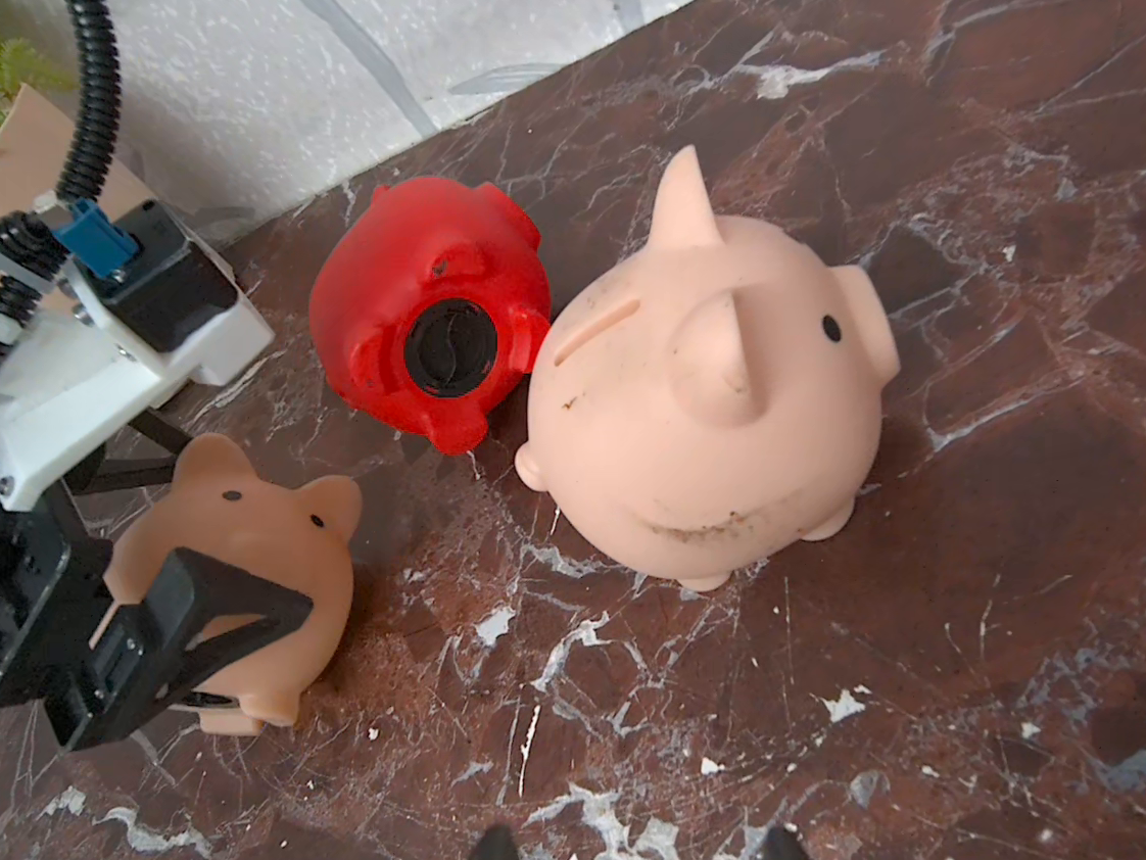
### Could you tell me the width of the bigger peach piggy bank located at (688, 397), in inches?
4.1

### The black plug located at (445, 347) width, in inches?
1.7

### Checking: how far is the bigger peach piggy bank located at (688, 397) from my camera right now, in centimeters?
18.0

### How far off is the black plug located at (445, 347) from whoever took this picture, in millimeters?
317

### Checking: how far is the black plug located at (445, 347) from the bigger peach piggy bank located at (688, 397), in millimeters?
173

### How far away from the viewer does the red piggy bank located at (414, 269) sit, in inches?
11.5

